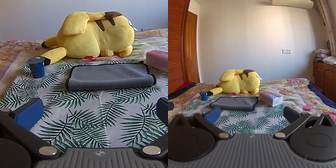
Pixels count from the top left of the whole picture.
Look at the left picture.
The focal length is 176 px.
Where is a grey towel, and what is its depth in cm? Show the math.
Position in the image: (110, 77)
Endpoints: (67, 79), (150, 74)
Size in pixels = √((150 - 67)² + (79 - 74)²) = 83 px
Real size ≈ 28.6 cm
Distance = focal length × real size / size in pixels = 176 × 28.6 / 83 = 60.6 cm
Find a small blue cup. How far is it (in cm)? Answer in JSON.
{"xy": [37, 68], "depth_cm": 62.3}
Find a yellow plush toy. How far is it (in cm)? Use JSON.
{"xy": [94, 38], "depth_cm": 84.0}
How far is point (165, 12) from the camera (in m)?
1.856
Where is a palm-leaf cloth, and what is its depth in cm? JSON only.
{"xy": [99, 112], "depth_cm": 45.3}
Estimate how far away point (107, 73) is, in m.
0.643
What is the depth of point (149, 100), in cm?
49.2
